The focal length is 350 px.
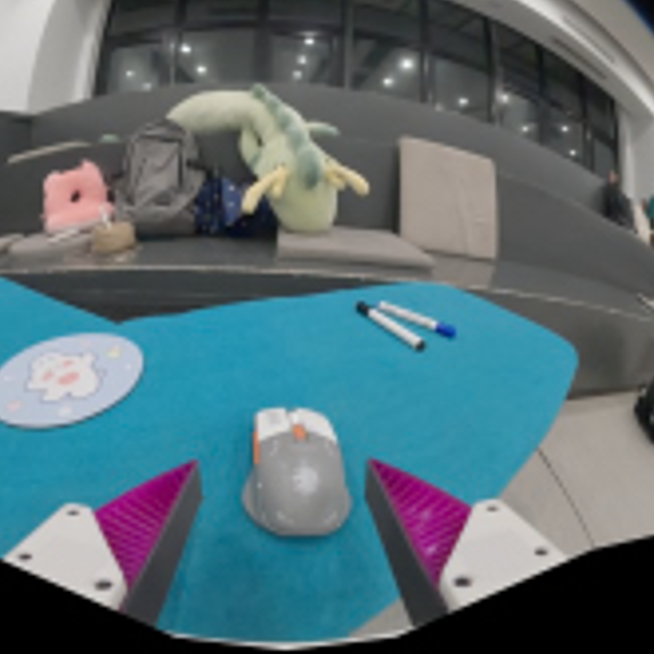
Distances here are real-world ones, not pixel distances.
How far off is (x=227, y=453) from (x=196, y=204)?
1069 millimetres

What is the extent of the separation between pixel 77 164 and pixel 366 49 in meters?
2.50

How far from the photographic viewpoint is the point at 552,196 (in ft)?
4.65

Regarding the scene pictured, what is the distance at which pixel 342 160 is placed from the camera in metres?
1.25

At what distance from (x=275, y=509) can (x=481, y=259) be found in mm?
1405

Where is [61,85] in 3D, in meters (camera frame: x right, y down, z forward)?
(-1.934, -1.911, 1.498)

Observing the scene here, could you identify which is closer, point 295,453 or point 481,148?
point 295,453

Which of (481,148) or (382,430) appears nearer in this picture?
(382,430)

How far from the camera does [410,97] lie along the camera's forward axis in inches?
96.60

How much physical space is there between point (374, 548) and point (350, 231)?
3.858 feet

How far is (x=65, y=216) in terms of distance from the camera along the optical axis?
0.96 meters

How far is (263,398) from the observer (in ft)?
1.08

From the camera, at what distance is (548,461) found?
2.789 ft

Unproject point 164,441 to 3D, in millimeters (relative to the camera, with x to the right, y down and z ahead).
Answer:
(-130, 94, 249)

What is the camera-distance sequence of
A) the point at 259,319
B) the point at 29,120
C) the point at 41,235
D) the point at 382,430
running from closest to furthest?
the point at 382,430 → the point at 259,319 → the point at 41,235 → the point at 29,120

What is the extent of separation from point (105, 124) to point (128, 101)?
19.7 cm

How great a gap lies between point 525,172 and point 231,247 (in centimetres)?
209.6

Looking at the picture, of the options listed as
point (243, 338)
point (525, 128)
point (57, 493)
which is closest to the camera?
point (57, 493)

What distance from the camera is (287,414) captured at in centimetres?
27.5

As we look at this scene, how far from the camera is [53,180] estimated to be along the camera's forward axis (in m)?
0.94

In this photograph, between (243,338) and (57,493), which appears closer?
(57,493)

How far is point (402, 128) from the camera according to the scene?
68.86 inches

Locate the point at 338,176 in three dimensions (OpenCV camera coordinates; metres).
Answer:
(0.045, -0.450, 0.973)
